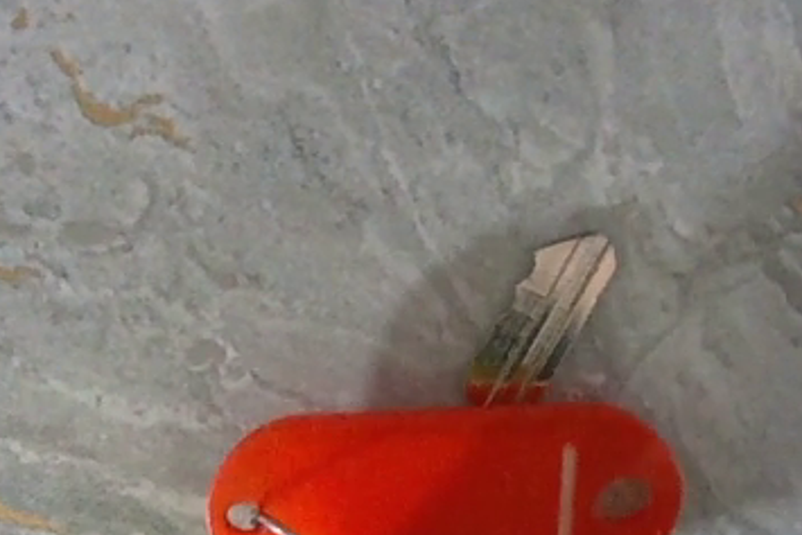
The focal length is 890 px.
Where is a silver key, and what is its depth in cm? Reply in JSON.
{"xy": [552, 308], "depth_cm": 9.2}
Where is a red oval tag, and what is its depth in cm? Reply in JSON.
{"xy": [459, 495], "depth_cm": 9.0}
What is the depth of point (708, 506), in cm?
9.6
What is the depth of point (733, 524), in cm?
9.6
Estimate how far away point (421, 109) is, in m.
0.09
